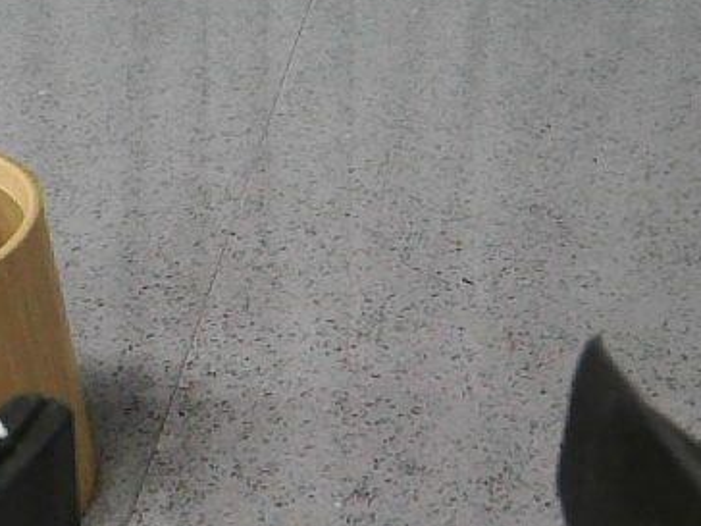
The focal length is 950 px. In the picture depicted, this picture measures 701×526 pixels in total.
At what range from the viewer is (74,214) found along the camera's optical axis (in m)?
0.505

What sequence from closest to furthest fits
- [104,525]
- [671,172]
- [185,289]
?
[104,525]
[185,289]
[671,172]

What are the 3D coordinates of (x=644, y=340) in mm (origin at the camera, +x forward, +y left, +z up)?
(436, -130, -34)

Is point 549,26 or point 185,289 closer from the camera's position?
point 185,289

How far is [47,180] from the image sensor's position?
0.531 meters

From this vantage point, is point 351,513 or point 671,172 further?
point 671,172

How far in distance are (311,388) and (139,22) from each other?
0.395m

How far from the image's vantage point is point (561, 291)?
1.514 ft

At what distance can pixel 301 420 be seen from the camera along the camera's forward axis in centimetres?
39.5

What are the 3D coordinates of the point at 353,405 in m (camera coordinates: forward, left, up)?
(0.403, -0.001, -0.059)

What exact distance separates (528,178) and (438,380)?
0.549 ft

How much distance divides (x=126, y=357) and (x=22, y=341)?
13.4 cm

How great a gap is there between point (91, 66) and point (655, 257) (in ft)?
1.273

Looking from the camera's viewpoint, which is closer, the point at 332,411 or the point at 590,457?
the point at 590,457

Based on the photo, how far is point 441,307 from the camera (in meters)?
0.452

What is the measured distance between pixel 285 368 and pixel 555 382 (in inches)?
4.54

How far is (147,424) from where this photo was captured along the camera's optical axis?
0.393 meters

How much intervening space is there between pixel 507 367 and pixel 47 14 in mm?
476

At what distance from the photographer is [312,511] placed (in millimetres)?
361

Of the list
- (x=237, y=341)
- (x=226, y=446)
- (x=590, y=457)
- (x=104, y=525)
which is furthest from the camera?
(x=237, y=341)

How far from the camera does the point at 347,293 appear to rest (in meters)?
0.458

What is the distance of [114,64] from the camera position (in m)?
0.642

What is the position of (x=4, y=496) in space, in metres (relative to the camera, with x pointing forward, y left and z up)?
(0.093, 0.034, -0.023)
